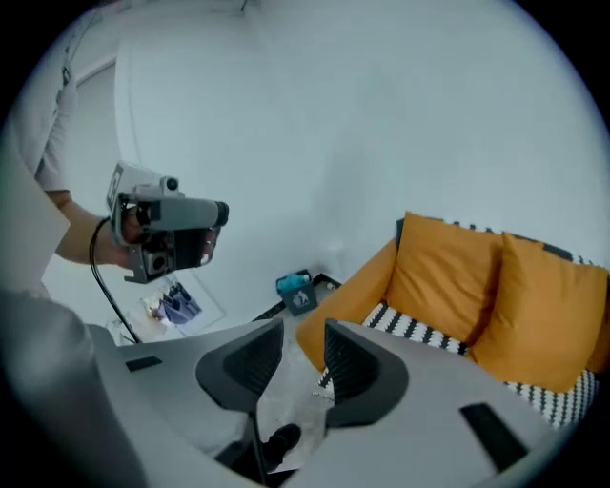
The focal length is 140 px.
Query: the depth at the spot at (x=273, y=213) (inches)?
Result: Around 39.0 in.
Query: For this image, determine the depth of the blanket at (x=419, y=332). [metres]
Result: That's 0.404 m.
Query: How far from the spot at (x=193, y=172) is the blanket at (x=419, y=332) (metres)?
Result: They're about 1.384 m apart.
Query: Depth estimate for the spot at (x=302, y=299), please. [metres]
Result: Around 1.130 m.
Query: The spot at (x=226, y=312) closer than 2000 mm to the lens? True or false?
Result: true
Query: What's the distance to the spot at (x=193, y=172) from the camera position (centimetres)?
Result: I'd estimate 70.2 cm.
